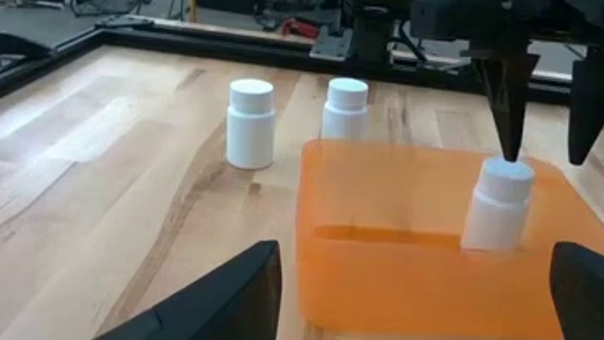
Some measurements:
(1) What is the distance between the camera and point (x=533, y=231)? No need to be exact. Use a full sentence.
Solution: Along the camera's viewing axis, point (x=533, y=231) is 37cm out.
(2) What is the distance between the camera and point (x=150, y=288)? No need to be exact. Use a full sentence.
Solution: Along the camera's viewing axis, point (x=150, y=288) is 32cm out.
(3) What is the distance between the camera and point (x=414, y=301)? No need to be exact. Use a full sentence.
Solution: Along the camera's viewing axis, point (x=414, y=301) is 29cm out.
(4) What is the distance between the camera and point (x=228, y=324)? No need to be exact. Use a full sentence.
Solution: Along the camera's viewing axis, point (x=228, y=324) is 8cm out.
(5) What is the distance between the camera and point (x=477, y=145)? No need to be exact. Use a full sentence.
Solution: Along the camera's viewing axis, point (x=477, y=145) is 54cm out.
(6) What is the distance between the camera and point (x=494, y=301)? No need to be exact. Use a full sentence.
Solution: Along the camera's viewing axis, point (x=494, y=301) is 28cm out.
